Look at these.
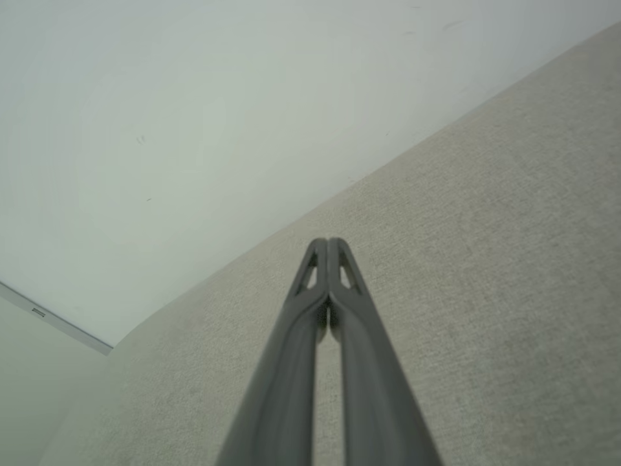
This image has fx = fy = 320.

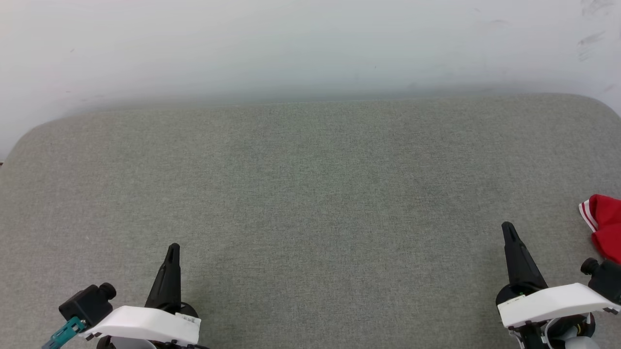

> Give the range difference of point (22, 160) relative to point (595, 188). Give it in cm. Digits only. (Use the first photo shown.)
48.2
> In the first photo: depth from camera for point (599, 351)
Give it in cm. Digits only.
13.5
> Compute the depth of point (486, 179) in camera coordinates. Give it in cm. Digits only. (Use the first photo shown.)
25.6
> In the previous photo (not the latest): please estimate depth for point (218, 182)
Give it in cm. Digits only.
65.0
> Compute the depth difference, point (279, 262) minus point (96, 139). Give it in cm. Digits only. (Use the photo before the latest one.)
-21.7
